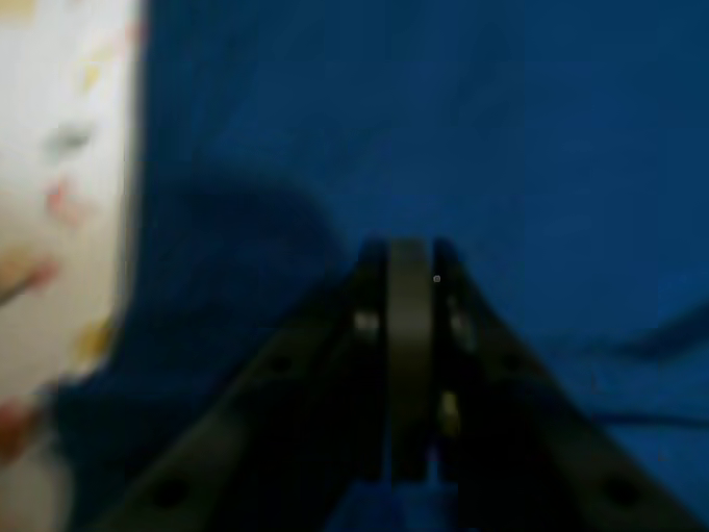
* **measured depth of the spot at pixel (x=634, y=191) (millimeters):** 138
* **camera range to the spot at pixel (x=541, y=40) (millimeters):** 143
* **the spot at pixel (x=409, y=524)–the spot at pixel (x=282, y=238) distance (millimeters):** 72
* **range to the spot at pixel (x=282, y=238) (millimeters):** 136
* **real distance the spot at pixel (x=700, y=150) to the spot at pixel (x=634, y=191) (millimeters):** 21
* **camera range to the spot at pixel (x=132, y=262) (millimeters):** 136
* **real distance the spot at pixel (x=14, y=446) to the spot at pixel (x=541, y=40) (millimeters):** 160
